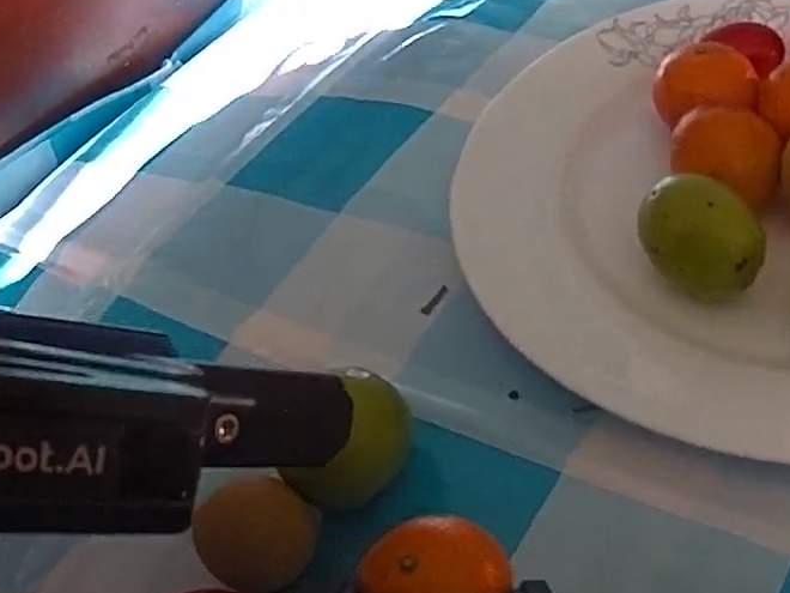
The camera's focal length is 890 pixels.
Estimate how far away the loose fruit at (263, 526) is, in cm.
20.5
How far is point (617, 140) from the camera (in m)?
0.260
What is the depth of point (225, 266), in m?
0.283
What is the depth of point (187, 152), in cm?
34.1
